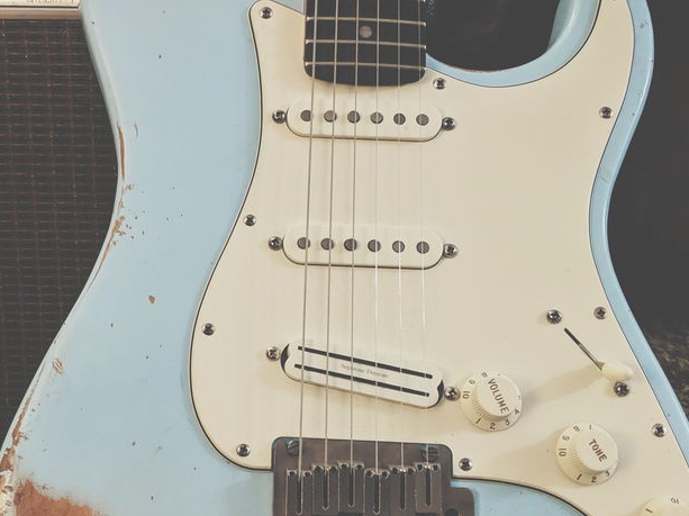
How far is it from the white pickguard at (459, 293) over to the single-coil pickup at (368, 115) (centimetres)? Approx. 9.3cm.
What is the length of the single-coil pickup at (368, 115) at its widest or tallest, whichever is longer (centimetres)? Approx. 7.6cm.
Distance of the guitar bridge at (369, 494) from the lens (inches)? Approx. 18.3in.
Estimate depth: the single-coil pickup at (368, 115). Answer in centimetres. Approx. 51.5cm.
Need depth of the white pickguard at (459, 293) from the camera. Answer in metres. Approx. 0.492m.
